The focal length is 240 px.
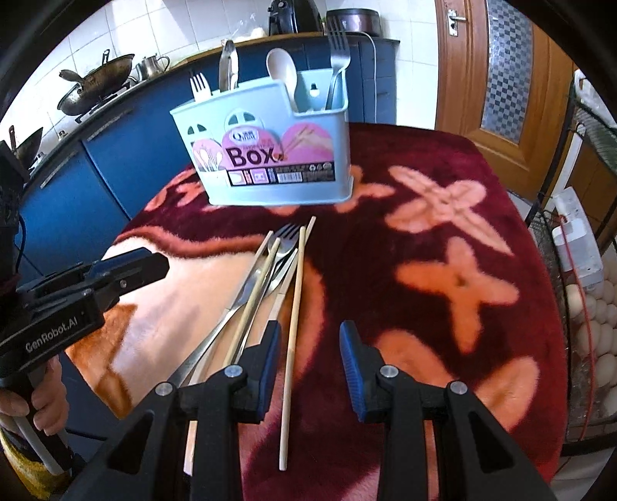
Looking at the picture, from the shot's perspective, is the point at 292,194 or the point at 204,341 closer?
the point at 204,341

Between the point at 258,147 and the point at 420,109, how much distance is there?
4.964 feet

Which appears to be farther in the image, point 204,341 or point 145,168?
point 145,168

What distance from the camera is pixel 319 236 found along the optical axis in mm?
216

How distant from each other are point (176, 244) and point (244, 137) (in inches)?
5.54

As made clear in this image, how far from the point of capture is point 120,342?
169 mm

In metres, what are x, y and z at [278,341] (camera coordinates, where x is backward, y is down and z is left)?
(-0.106, 0.035, 0.015)

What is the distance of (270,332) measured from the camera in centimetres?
10.7

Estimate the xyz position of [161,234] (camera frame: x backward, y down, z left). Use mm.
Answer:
(-257, -41, 189)

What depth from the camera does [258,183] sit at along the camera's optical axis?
0.821ft

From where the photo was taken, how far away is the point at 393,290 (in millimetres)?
168

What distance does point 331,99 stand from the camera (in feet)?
0.65

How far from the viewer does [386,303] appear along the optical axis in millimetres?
163

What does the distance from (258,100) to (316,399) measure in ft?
0.79

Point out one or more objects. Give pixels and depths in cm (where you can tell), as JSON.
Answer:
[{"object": "spoon", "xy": [284, 75], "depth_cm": 18.6}, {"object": "tabletop", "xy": [463, 270], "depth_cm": 16.7}, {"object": "utensil box", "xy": [270, 154], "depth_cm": 21.6}, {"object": "metal fork", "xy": [338, 50]}, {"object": "counter", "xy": [116, 127]}, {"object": "door", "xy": [501, 77]}]

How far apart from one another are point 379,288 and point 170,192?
370 mm

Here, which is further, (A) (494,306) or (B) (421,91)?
(B) (421,91)

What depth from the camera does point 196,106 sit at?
179 mm
